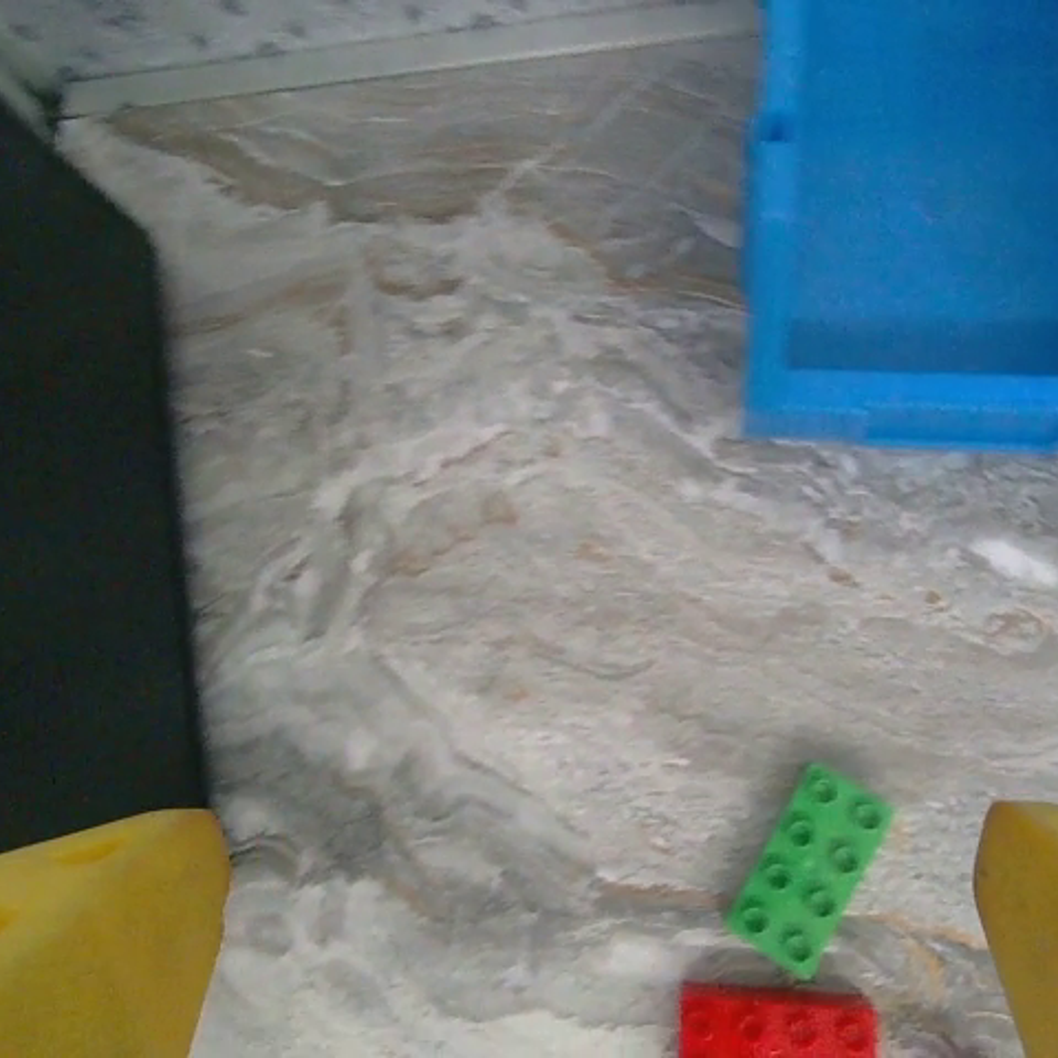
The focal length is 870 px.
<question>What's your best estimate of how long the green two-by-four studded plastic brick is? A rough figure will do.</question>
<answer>0.06 meters</answer>
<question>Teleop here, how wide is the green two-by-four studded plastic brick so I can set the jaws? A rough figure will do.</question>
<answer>0.03 meters</answer>
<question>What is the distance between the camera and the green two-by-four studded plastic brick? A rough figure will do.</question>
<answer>0.29 meters</answer>
